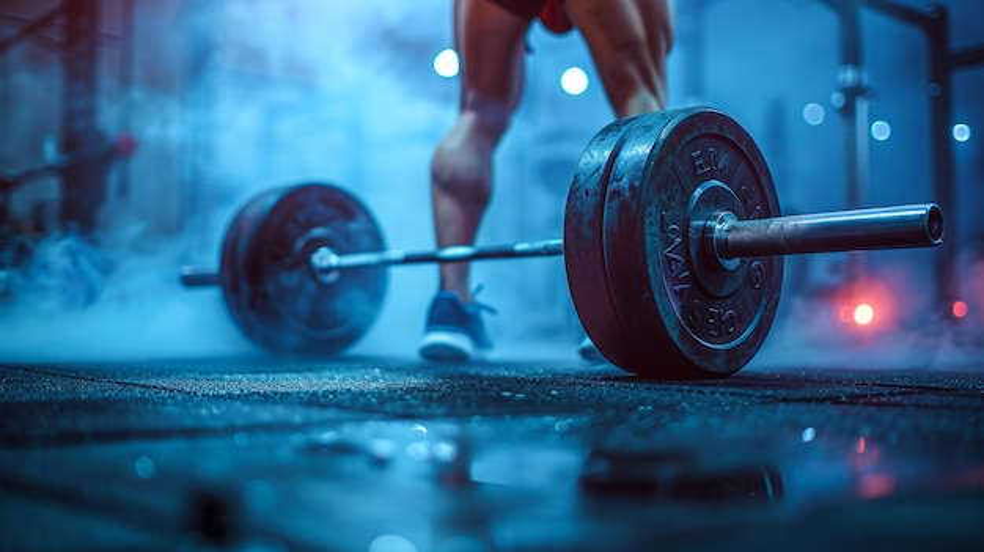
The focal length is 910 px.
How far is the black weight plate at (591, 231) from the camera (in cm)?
126.0
